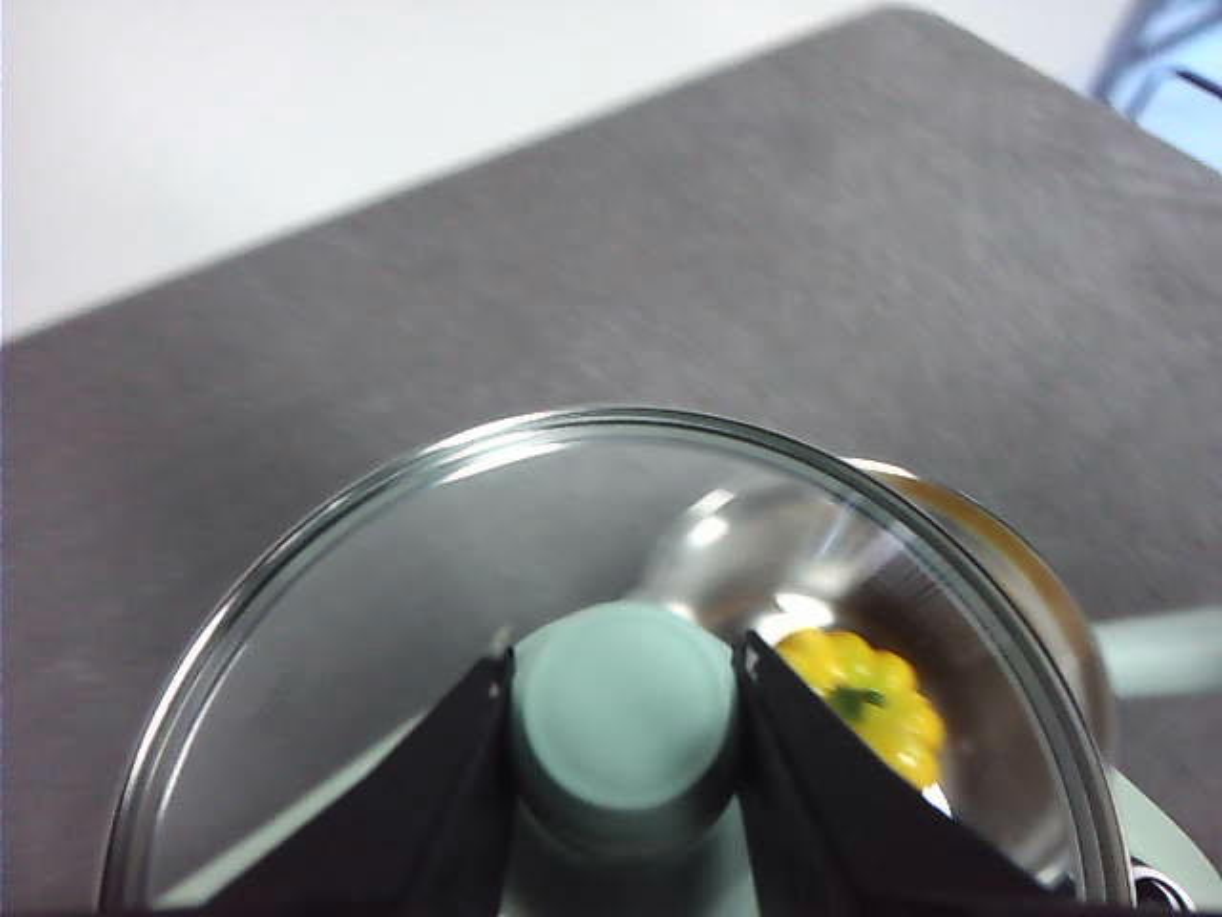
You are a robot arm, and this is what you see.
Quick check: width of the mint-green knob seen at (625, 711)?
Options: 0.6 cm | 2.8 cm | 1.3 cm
2.8 cm
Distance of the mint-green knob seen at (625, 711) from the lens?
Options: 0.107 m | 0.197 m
0.107 m
